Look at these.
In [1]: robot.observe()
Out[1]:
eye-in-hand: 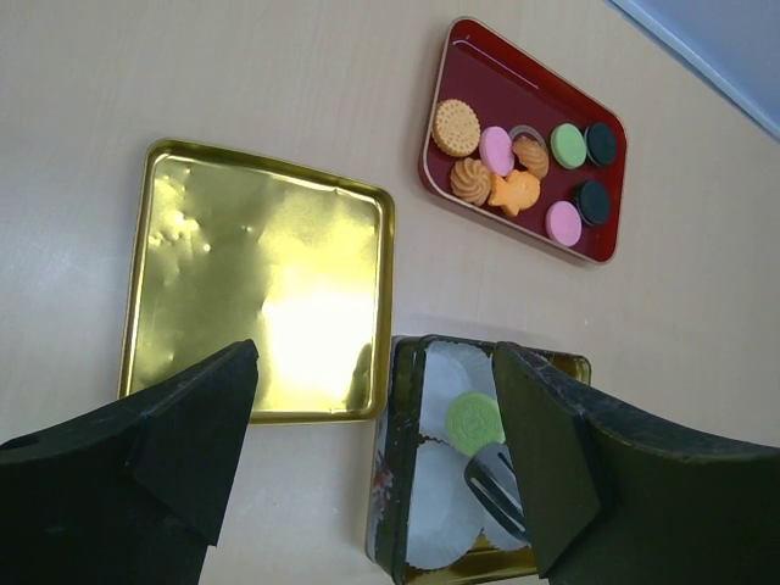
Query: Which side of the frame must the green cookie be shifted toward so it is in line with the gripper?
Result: left
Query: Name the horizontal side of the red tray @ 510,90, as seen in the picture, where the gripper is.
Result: left
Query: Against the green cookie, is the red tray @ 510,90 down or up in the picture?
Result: up
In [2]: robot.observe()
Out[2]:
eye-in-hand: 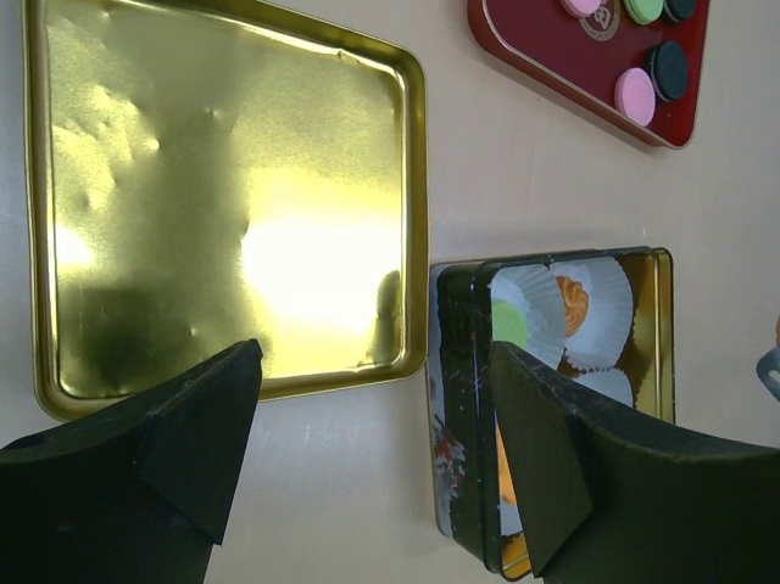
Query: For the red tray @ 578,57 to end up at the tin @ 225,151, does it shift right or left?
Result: left
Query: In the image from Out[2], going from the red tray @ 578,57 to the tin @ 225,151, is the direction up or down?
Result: down
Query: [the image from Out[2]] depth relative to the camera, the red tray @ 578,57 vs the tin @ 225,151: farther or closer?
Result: farther
